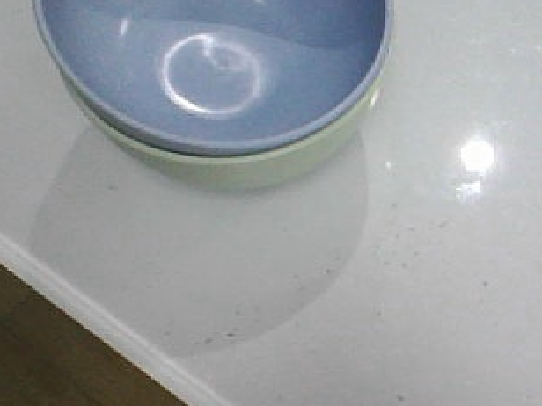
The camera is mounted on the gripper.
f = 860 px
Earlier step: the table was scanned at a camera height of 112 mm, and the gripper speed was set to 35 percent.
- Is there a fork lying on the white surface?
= No, there is no fork on the white surface.
- I'm trying to figure out if the point at (187, 74) or the green bowl at (254, 167) is closer to the camera. Which?
= green bowl at (254, 167)
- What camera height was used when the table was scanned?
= 112 mm
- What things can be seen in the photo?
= Two bowls, a white tabletop, brown floor
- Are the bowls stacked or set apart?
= The bowls are stacked, one inside the other.
